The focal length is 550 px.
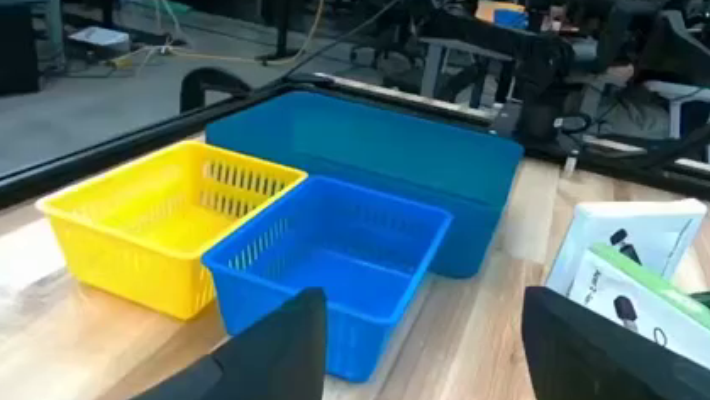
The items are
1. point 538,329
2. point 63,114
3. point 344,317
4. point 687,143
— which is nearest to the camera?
point 538,329

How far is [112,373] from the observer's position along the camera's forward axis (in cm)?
29.2

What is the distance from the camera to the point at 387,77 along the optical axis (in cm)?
394.4

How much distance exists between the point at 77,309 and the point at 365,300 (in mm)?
180

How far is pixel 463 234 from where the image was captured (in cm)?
40.3

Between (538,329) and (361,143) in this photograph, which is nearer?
(538,329)

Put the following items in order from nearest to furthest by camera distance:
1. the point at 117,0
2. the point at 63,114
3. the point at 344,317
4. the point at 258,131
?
the point at 344,317 < the point at 258,131 < the point at 63,114 < the point at 117,0

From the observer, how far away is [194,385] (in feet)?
0.219

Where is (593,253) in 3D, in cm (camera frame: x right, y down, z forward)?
(13.6, 3.0, 30.6)

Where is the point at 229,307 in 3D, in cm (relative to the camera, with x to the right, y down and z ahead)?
(-6.9, 6.0, 30.6)

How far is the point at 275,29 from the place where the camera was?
457.9cm

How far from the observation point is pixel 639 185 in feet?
2.277

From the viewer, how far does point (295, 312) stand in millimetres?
91

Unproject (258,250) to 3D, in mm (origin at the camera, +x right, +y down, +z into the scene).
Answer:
(-61, 32, 355)

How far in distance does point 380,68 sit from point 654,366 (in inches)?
176.28

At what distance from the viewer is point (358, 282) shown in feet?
1.309

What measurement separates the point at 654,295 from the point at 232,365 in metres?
0.264

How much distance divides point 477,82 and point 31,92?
248.8cm

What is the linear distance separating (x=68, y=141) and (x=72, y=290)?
8.339 ft

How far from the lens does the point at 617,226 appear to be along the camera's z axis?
1.043ft

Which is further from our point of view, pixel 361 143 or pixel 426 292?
pixel 361 143

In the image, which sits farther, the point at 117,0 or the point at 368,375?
the point at 117,0
